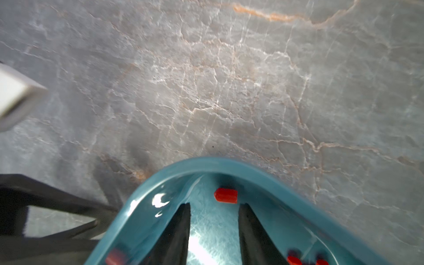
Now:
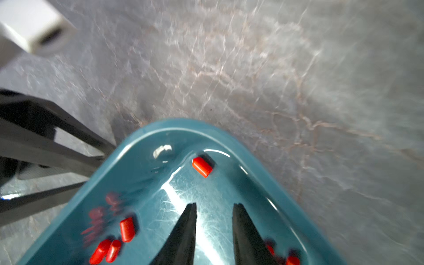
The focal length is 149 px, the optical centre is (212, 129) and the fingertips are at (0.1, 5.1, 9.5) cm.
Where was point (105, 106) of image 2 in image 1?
[87, 160]
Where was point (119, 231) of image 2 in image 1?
out of view
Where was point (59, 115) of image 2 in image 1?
[33, 191]
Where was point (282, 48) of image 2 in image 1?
[275, 76]
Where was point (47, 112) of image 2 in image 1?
[16, 192]
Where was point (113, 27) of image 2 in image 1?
[85, 70]
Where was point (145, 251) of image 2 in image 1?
out of view
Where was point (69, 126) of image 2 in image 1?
[47, 201]
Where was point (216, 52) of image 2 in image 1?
[208, 86]
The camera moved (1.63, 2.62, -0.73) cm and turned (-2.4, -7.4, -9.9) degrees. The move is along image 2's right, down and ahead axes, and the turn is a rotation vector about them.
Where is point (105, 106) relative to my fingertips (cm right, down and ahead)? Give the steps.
In image 1: (87, 160)
Lens distortion: small, but non-square pixels can throw off triangulation
Depth by eye ≈ 17.2 cm
Right of the camera ≈ -12.5 cm
Down from the camera ≈ -2.4 cm
Offset = (right, down, depth) − fingertips = (-12.5, -2.4, 17.2) − (0.1, 5.1, 9.5) = (-12.6, -7.5, 7.7) cm
Between the fingers? no
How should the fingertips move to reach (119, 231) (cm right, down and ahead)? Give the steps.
In image 1: out of view, so can't triangulate
Depth by eye ≈ 14.5 cm
Right of the camera ≈ -9.1 cm
Down from the camera ≈ 9.4 cm
Offset = (right, down, depth) − fingertips = (-9.1, 9.4, 14.5) − (0.1, 5.1, 9.5) = (-9.2, 4.3, 5.0) cm
Between the fingers? no
